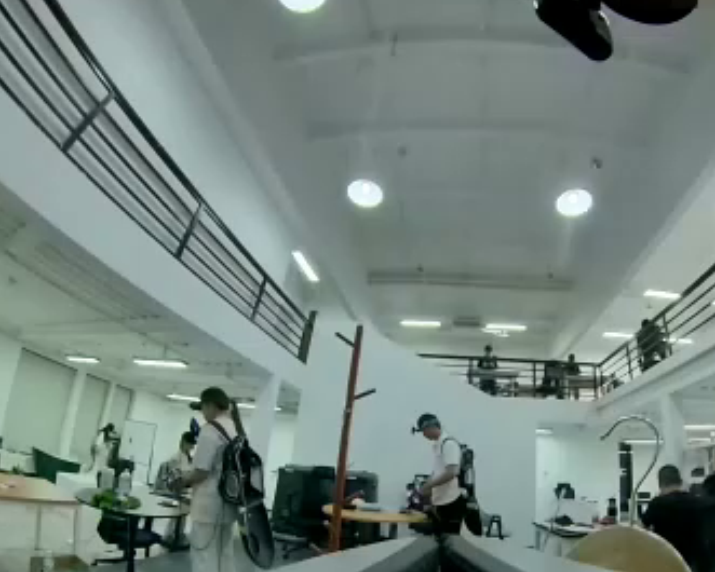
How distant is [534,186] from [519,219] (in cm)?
81.2

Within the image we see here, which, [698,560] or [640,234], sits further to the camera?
[640,234]

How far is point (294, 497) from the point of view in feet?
13.552

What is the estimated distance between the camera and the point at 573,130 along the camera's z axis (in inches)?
168.06

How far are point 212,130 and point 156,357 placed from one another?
139.23 inches

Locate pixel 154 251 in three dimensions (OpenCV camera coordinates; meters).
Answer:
(-2.002, -0.415, 3.241)

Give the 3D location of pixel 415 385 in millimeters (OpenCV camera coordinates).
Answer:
(993, 1730, 5508)

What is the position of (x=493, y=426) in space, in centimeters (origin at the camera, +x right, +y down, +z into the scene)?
(227.5, 234.1, 483.5)

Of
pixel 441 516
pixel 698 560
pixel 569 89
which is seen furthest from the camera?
pixel 569 89

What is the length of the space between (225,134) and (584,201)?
18.182ft

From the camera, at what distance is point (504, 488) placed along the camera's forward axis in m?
4.160

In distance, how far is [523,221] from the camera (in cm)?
594.7

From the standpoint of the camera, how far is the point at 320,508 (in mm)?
3960

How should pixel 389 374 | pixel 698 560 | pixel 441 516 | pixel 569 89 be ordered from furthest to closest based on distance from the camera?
pixel 389 374, pixel 569 89, pixel 441 516, pixel 698 560

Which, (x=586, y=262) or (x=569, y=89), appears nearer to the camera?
(x=569, y=89)

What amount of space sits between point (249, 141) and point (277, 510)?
17.770ft

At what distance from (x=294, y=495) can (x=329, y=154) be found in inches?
213.34

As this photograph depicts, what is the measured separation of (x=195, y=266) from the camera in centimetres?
408.9

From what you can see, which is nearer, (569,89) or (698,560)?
(698,560)

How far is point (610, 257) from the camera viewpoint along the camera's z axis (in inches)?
226.15

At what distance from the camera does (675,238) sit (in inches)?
182.83

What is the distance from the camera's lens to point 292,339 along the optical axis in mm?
6264

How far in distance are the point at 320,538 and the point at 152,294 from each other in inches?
145.69
